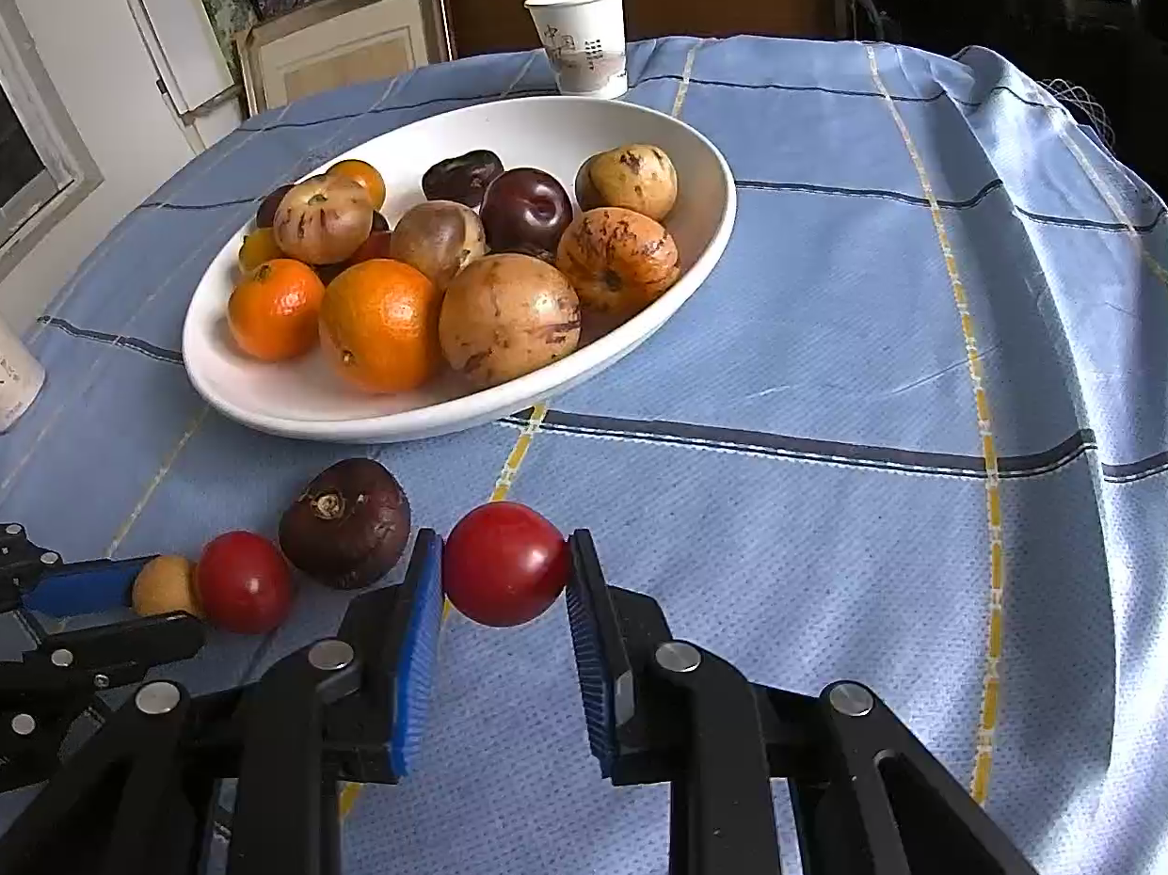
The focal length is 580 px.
(1) How wide does the red tomato @ <504, 567> measure? (in metres) Answer in a sentence.
Solution: From the image, the width of the red tomato @ <504, 567> is estimated at 0.026 m.
(2) Estimate how far the dark purple fruit @ <343, 530> lies from the red tomato @ <504, 567> in the physical scene. (in metres) Answer in a sentence.
Solution: The vector from the red tomato @ <504, 567> to the dark purple fruit @ <343, 530> has a length of 0.067 m.
(3) Would you say the white plate or the red tomato @ <504, 567> is farther from the camera? Answer in a sentence.
Solution: Checking the white plate against the red tomato @ <504, 567>, the farther from the camera turns out to be the white plate.
(4) From this vantage point, how far off is the white paper cup @ <578, 24>? (in metres) Answer in a sentence.
Solution: The estimated depth of the white paper cup @ <578, 24> from the camera is 0.339 m.
(5) What's the as-the-crow-flies distance from the white plate @ <301, 398> to the white paper cup @ <578, 24>? (in metres) Answer in a sentence.
Solution: The white plate @ <301, 398> and the white paper cup @ <578, 24> are 0.315 m apart.
(6) Give me the depth of the dark purple fruit @ <343, 530>. (in metres) Answer in a sentence.
Solution: The image puts the dark purple fruit @ <343, 530> at a depth of 0.161 m.
